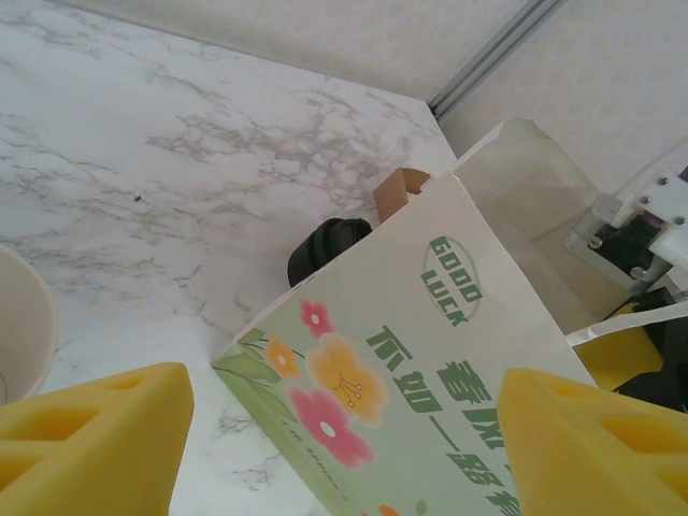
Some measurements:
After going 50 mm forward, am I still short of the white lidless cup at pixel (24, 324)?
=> Yes
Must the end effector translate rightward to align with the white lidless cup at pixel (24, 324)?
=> No
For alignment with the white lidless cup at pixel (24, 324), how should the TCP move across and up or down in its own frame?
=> 138 mm to the left, then 40 mm down
